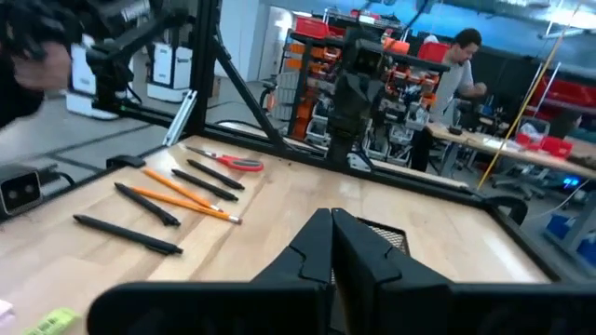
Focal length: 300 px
the spot at pixel (569,275) z distance from camera:
18 in.
the spot at pixel (281,120) distance from lens:
110 in.
the spot at pixel (346,149) range from camera:
28 in.
range the spot at pixel (383,217) to the spot at pixel (281,120):
92 in.
real distance the spot at pixel (447,86) to the spot at pixel (40,113):
141 in.
